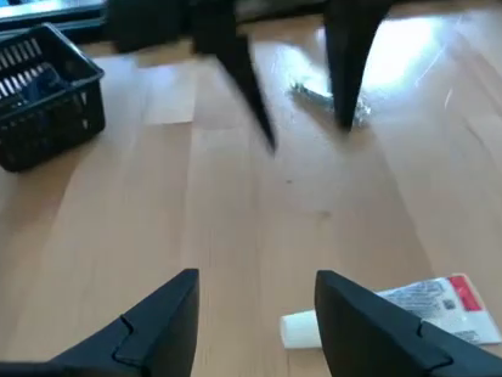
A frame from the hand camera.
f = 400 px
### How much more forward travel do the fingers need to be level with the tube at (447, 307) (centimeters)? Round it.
roughly 7 centimeters

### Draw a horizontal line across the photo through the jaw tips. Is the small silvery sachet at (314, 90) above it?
yes

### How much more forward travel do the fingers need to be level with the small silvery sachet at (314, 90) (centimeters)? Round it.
roughly 26 centimeters

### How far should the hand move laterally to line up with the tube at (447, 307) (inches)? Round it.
right 4 inches

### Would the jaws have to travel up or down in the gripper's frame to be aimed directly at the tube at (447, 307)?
down

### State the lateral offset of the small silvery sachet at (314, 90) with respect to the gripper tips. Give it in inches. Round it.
right 3 inches

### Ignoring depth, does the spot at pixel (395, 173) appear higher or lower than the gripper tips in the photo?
higher

